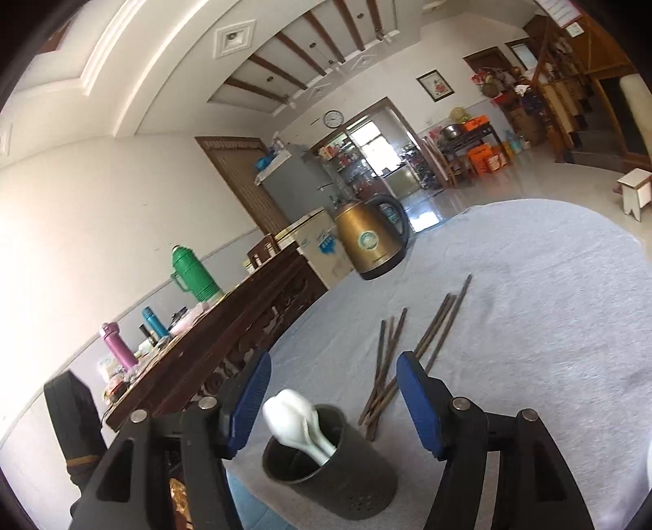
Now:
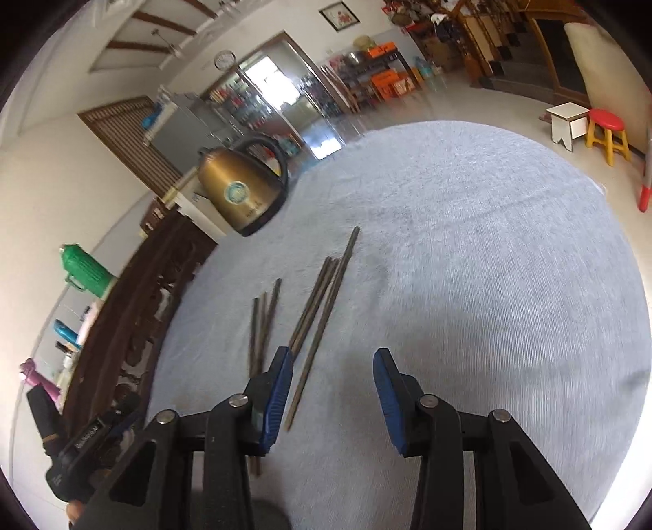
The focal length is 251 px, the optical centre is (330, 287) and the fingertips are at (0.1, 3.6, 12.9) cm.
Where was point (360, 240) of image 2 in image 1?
[472, 283]
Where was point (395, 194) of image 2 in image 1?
[497, 254]
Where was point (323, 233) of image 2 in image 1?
[443, 278]
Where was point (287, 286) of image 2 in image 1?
[413, 313]
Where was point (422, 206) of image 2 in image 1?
[517, 262]
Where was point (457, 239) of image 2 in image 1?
[539, 281]
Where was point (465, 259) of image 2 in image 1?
[544, 293]
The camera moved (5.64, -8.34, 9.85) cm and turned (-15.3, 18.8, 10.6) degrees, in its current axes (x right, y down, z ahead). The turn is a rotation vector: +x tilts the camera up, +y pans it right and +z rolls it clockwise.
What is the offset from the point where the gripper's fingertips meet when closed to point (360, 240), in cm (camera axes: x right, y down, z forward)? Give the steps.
Same point in image 1: (472, 283)
Lens distortion: too large to triangulate
Depth ~ 29.8 cm
Right of the camera = (x - centre x) * depth / focal length = (360 - 330) * 29.8 / 251 = 3.6 cm
Down from the camera = (y - centre y) * depth / focal length = (240 - 287) * 29.8 / 251 = -5.6 cm
From the fingertips = (right, down, depth) - fingertips = (3.6, -5.6, 29.8) - (0.1, 3.6, 12.9) = (3.5, -9.2, 16.9) cm
Is that point where the fingertips would close? no
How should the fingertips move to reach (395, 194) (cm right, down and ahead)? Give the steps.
Same point in image 1: (497, 254)
Lens distortion: too large to triangulate
Depth ~ 31.2 cm
Right of the camera ~ 8.7 cm
Down from the camera ~ -12.4 cm
From the fingertips = (right, down, depth) - fingertips = (8.7, -12.4, 31.2) - (0.1, 3.6, 12.9) = (8.6, -16.0, 18.3) cm
Is that point where the fingertips would close? no
